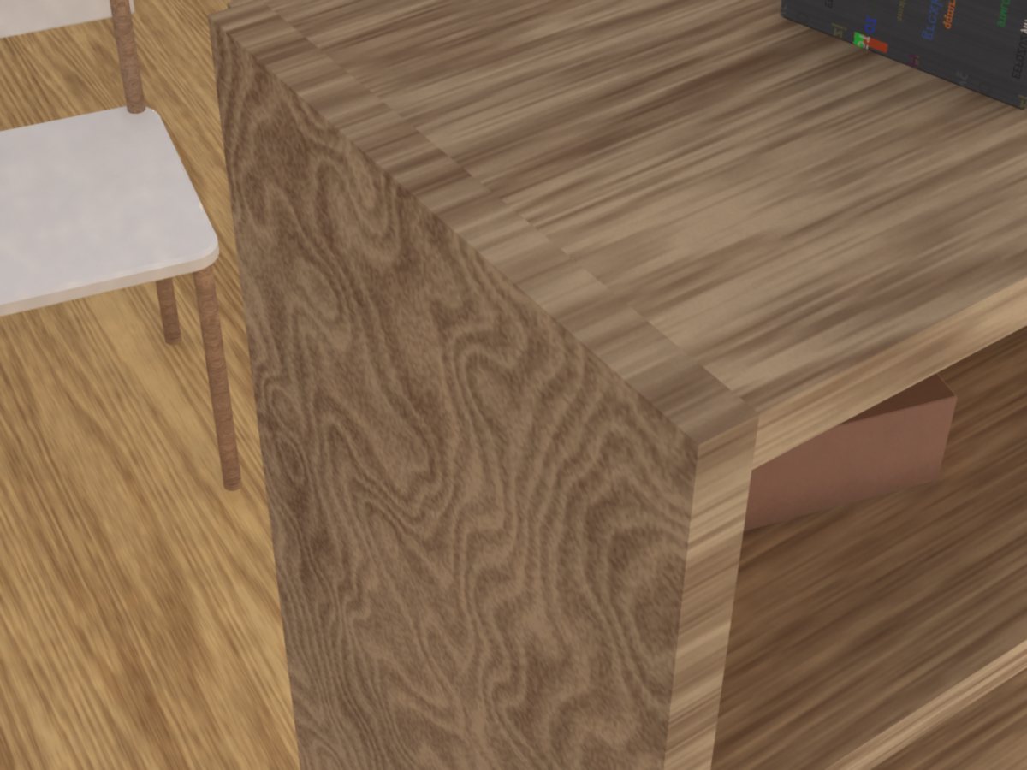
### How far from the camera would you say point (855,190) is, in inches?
15 inches

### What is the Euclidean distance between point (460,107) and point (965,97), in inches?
5 inches

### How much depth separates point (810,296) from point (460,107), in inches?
2 inches

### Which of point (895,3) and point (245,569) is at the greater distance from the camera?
point (245,569)

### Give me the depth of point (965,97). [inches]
16 inches

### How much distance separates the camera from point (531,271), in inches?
14 inches

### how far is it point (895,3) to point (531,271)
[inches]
5 inches

